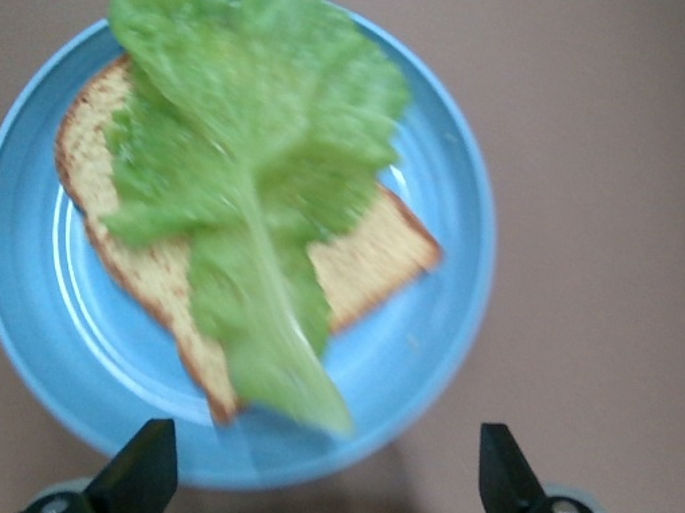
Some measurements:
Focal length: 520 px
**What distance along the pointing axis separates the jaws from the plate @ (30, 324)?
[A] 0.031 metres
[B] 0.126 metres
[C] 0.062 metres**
A

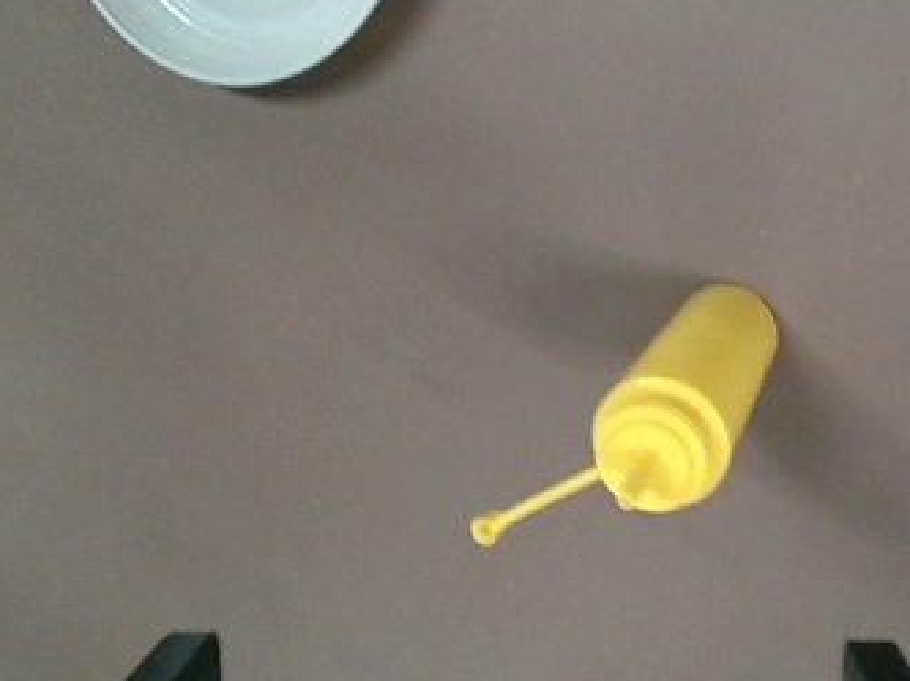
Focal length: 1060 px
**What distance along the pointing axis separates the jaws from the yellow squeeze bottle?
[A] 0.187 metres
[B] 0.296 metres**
A

